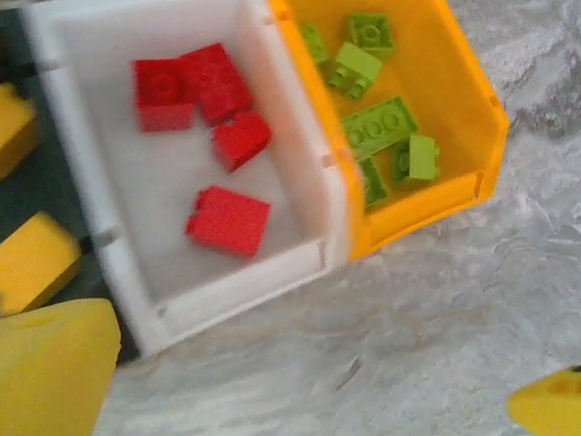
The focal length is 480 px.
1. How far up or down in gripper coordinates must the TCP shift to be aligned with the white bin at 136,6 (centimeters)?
Up: 3.0 centimeters
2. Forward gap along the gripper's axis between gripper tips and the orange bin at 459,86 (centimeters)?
About 24.3 centimeters
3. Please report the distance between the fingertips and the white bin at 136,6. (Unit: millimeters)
About 228 millimeters
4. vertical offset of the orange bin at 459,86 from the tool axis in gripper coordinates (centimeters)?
Down: 3.1 centimeters
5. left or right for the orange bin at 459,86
Right
